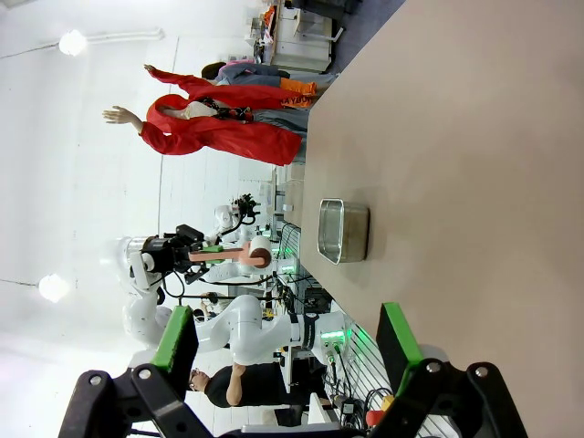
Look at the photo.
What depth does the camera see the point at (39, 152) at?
385.8 cm

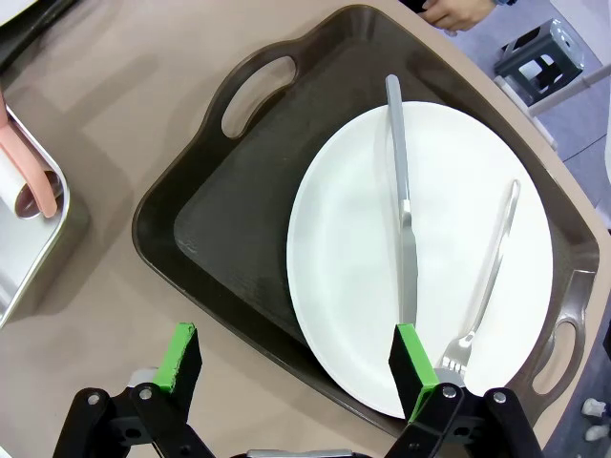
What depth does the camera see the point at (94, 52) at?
23.2 cm

